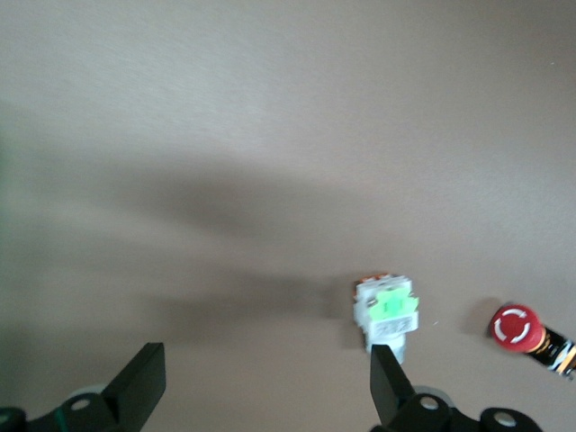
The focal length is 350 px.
What is the depth value of pixel (218, 240) in cm?
Answer: 24.3
Give me the depth of pixel (89, 65). Use cm.
Answer: 20.0
Need depth of pixel (379, 195) from the camera. Use cm.
Answer: 26.2
What depth would a depth sensor at the camera report for pixel (287, 374) in cm?
Answer: 28.2
distance from pixel (287, 374) to pixel (89, 65) in cm?
Answer: 25.7
What's the camera depth reading for pixel (543, 92) in cm?
Answer: 27.2
